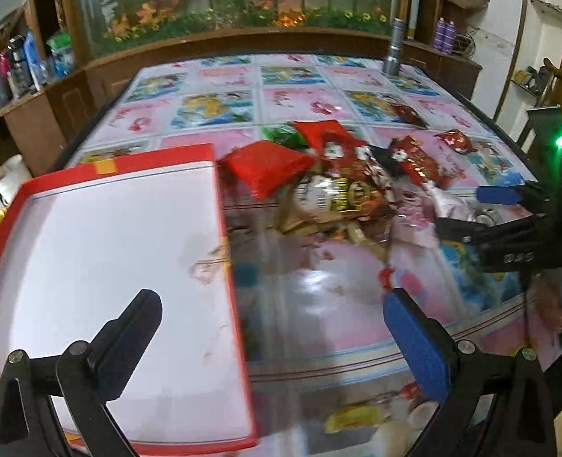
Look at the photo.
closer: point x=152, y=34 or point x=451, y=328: point x=451, y=328
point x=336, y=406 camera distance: 13.5 cm
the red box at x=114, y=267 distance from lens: 18.6 cm
